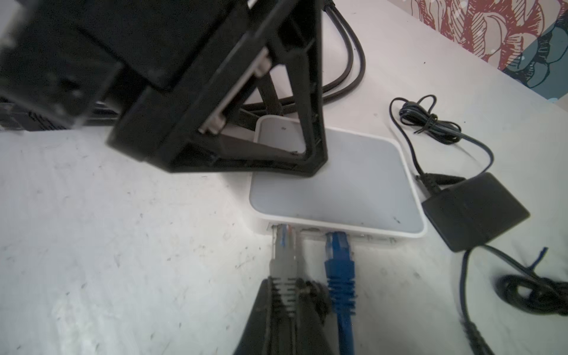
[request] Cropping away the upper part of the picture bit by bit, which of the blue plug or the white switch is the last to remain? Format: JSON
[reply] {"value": "the blue plug"}
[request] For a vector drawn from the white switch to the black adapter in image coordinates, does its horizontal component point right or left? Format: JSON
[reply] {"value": "right"}
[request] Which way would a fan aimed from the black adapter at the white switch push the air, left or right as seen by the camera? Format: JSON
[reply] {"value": "left"}
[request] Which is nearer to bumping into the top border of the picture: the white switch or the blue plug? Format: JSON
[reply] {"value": "the white switch"}
